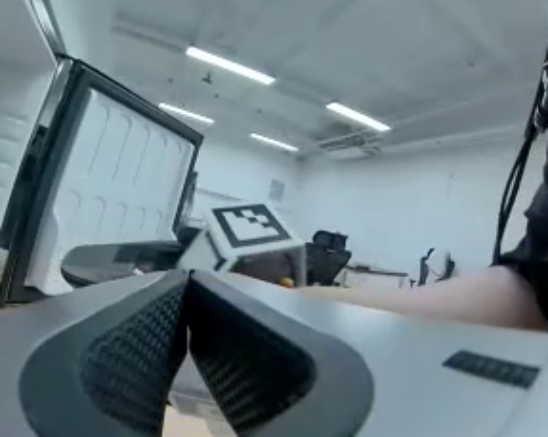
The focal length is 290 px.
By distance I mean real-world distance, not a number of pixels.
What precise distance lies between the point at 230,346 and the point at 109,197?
54.7 centimetres

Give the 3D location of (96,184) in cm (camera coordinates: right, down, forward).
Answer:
(-34.3, -5.2, 49.6)

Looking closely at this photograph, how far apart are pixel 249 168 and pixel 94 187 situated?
5.587 meters

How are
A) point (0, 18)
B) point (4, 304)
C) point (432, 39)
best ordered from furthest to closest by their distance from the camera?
point (432, 39) > point (4, 304) > point (0, 18)

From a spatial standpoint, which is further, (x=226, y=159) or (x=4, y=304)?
(x=226, y=159)

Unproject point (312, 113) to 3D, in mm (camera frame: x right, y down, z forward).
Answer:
(806, -1977, 5482)

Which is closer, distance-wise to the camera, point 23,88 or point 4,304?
point 23,88

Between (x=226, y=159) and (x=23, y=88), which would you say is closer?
(x=23, y=88)

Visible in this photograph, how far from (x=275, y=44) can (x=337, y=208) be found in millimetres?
3766

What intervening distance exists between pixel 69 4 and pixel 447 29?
14.407 ft

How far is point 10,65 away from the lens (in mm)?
303

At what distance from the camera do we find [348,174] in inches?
257.82

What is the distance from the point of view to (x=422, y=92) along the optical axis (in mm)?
4655

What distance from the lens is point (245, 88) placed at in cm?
480.9

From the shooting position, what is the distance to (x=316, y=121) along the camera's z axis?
5791mm

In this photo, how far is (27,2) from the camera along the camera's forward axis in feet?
0.589

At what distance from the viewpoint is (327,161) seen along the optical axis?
678.4 centimetres

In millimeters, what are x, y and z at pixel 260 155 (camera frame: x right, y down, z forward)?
(-253, -1310, 6099)

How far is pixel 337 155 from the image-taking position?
6.515 m

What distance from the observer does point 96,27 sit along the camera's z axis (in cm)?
250.9

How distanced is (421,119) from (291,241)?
5.780 m

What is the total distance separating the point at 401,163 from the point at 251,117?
3.147 metres

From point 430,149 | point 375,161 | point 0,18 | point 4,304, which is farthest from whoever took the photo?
point 375,161
